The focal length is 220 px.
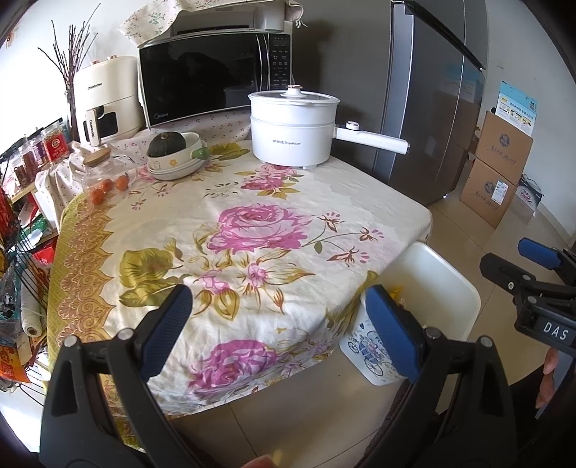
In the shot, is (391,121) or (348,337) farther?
(391,121)

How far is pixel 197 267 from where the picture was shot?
0.313 metres

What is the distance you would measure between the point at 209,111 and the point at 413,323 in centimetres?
67.0

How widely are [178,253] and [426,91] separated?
0.749 m

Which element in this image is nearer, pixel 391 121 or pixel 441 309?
pixel 441 309

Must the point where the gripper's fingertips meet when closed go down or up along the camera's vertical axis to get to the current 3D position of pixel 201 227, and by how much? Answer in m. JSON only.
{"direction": "up", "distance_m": 0.033}

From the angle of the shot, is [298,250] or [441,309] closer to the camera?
[298,250]

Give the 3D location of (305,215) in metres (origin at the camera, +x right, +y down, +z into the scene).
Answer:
(0.049, -0.020, 0.400)

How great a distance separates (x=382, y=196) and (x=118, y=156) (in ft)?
2.426

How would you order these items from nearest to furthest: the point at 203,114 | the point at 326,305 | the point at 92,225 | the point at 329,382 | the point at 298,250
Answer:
the point at 326,305 → the point at 298,250 → the point at 92,225 → the point at 329,382 → the point at 203,114

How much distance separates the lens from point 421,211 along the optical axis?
414mm

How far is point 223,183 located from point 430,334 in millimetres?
487

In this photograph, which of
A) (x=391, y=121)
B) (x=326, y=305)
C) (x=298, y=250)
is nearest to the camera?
(x=326, y=305)

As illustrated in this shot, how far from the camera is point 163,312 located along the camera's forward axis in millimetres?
81

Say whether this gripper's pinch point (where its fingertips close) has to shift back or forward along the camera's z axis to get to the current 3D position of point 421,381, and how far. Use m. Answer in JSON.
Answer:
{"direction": "back", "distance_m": 0.085}

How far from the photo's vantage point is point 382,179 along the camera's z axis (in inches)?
24.90

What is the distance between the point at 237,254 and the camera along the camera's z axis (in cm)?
33.5

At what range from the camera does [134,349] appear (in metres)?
0.060

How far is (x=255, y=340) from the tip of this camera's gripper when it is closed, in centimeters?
15.0

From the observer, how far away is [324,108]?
447mm

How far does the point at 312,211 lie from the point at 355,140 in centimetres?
25.9

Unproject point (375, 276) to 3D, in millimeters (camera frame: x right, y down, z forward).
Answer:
(143, 73, 298)

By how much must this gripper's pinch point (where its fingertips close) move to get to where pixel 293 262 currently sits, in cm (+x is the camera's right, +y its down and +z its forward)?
(2.3, 1.6, 18.6)

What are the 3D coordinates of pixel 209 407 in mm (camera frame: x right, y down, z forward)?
(-118, 308, 271)

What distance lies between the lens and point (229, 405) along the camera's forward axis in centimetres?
38.0

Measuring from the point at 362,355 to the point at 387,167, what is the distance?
1.713ft

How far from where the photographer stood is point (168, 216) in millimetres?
403
